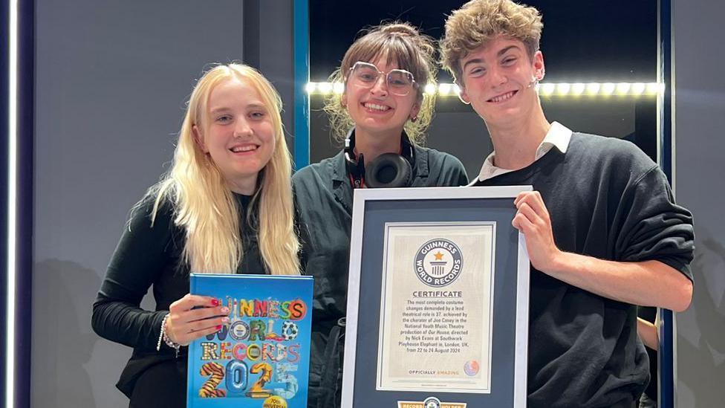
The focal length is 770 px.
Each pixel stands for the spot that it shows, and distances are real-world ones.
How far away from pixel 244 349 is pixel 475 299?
532 millimetres

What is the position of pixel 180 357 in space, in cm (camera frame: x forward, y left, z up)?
(191, 45, -38)

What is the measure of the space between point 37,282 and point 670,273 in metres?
2.63

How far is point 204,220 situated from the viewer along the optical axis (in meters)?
1.90

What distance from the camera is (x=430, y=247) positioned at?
1778mm

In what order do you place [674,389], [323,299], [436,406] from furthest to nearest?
[674,389] > [323,299] > [436,406]

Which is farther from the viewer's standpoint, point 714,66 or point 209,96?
point 714,66

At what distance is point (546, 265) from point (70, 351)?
2.36 meters

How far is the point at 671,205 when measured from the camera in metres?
1.71

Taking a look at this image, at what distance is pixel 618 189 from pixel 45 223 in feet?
8.23

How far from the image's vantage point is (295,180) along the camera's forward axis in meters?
2.22

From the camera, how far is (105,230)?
3320 mm

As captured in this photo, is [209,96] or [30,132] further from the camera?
[30,132]

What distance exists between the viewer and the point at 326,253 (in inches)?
80.2

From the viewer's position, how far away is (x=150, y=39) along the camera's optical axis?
3314 millimetres

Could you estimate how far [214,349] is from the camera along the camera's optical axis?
5.69 feet

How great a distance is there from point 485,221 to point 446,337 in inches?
11.0

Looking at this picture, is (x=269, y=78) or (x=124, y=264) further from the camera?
(x=269, y=78)

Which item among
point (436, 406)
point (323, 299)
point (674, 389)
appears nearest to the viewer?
point (436, 406)

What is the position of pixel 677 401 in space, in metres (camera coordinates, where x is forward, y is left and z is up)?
(3.09, -1.27, -0.79)

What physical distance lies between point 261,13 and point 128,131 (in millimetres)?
772

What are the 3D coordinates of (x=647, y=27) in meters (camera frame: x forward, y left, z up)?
(3.27, -1.21, 0.75)

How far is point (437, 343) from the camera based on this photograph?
171 cm
